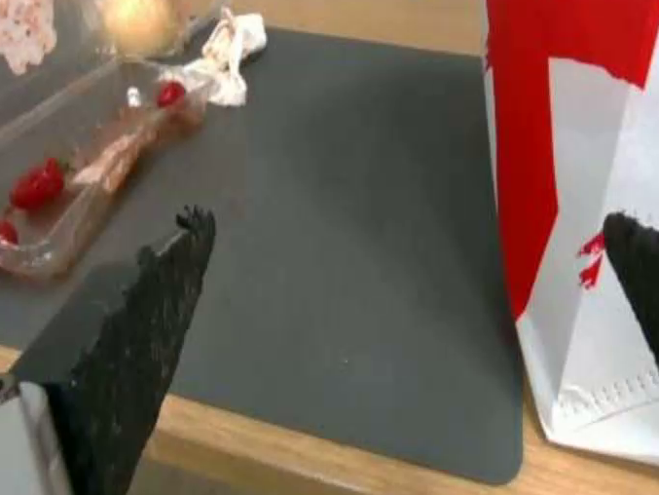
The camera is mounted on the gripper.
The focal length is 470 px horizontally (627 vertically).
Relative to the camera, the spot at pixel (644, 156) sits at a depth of 6.4in.
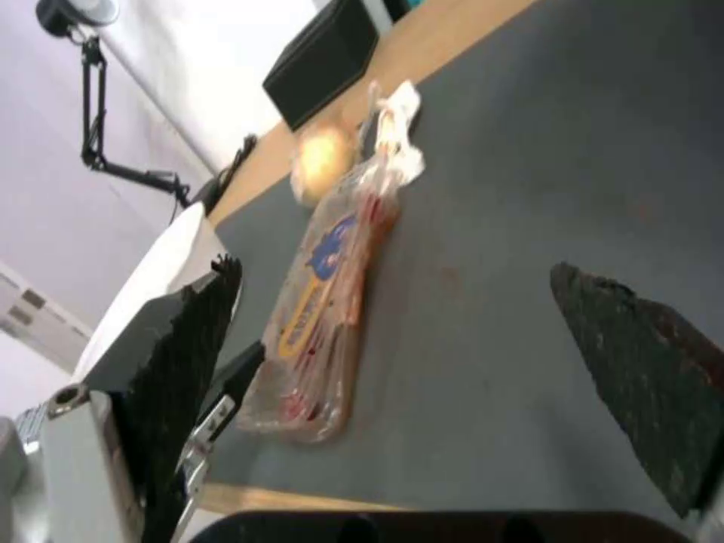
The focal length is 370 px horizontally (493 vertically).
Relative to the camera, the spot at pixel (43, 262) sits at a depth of 37.7in.
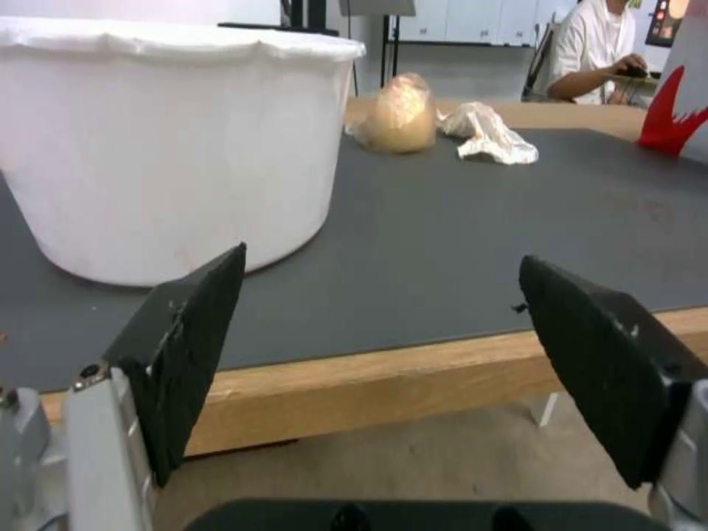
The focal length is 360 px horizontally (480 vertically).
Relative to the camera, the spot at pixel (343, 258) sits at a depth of 9.1in.
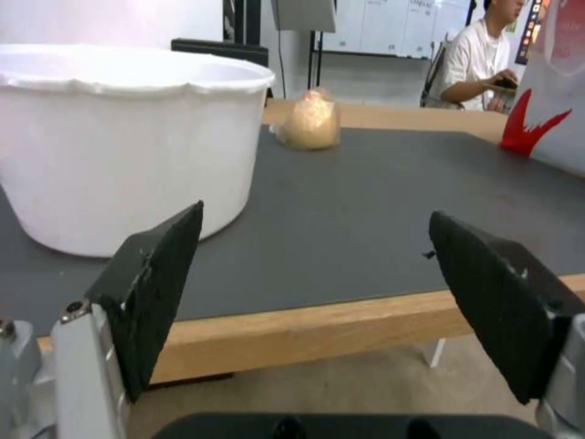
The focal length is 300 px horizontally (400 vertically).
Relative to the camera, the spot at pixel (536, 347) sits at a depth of 3.0in.
